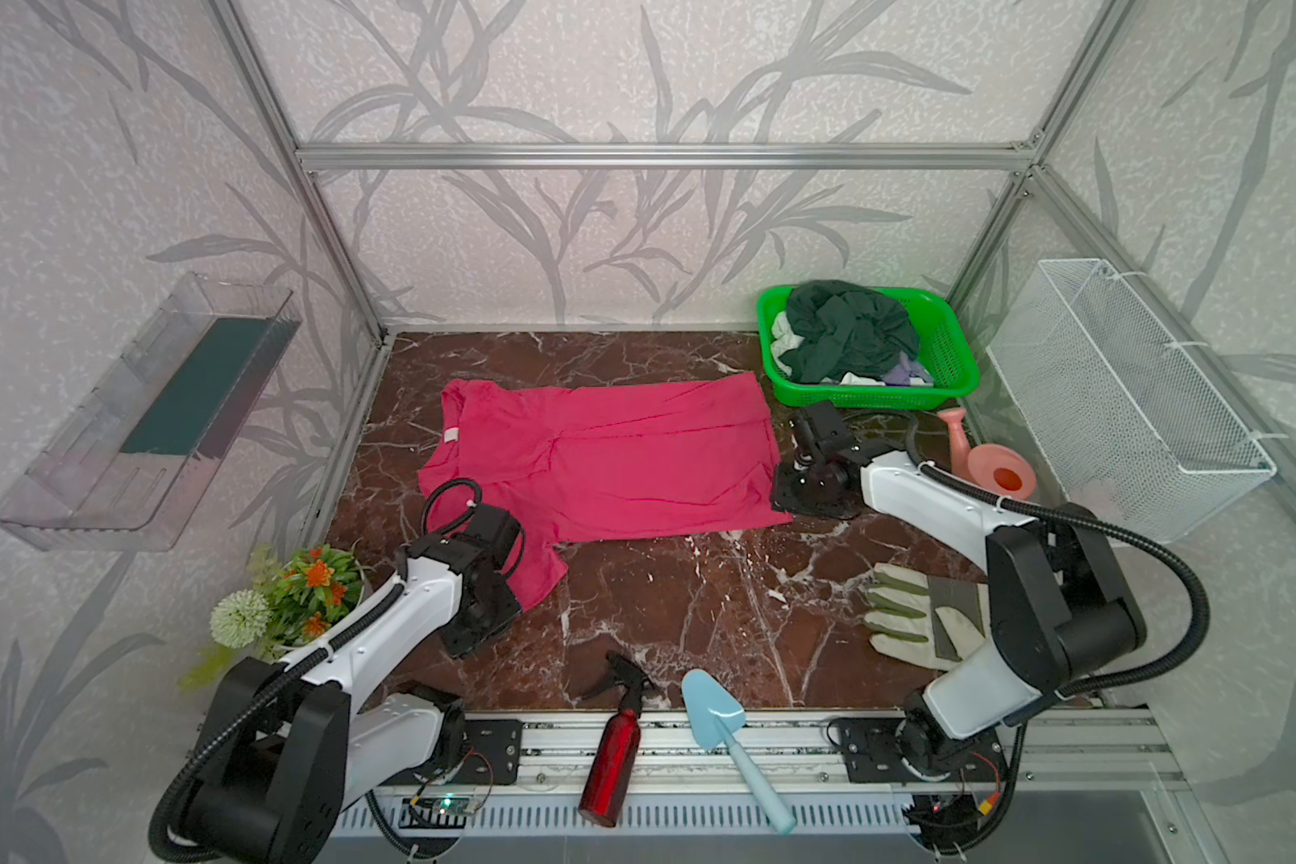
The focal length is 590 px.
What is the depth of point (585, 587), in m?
0.893
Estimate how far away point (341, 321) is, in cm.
116.2
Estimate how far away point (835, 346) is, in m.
1.069
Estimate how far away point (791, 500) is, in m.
0.842
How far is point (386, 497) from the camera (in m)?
0.991
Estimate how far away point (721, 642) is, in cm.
84.3
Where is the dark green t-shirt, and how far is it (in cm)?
(845, 327), 106.5 cm
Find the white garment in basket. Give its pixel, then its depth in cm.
(785, 339), 118.6 cm
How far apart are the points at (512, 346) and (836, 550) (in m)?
0.725
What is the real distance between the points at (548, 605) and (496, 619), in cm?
12.4
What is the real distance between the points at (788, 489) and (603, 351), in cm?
50.9
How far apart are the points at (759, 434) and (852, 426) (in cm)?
17.6
